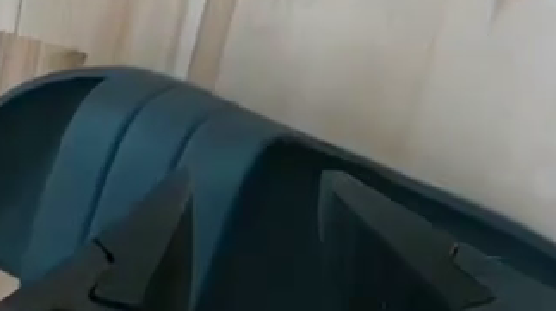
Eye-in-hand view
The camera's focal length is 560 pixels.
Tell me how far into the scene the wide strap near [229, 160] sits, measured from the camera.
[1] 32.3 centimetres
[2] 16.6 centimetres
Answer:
[2]
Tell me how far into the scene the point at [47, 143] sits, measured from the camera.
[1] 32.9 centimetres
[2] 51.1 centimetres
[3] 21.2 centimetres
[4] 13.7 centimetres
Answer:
[3]
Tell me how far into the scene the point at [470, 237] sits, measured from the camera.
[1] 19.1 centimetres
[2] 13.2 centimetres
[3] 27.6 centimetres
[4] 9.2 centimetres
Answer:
[1]
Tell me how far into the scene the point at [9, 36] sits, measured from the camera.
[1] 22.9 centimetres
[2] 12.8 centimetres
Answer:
[1]
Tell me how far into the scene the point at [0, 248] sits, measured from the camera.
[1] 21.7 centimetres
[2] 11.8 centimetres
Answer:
[1]
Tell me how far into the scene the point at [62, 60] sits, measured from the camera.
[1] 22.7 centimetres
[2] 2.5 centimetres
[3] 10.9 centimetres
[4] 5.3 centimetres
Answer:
[1]
